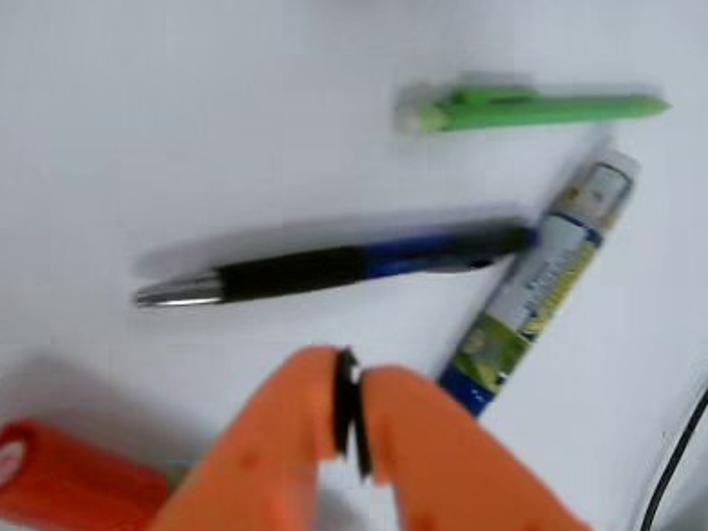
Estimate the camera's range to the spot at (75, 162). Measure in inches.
about 4.7 inches

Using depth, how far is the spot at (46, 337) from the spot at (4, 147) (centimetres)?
about 4.0 centimetres

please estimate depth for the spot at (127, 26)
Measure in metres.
about 0.114 metres

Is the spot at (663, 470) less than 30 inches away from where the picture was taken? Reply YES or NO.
YES

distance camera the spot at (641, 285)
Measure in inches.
about 11.7 inches

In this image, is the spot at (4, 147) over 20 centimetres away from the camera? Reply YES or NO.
NO

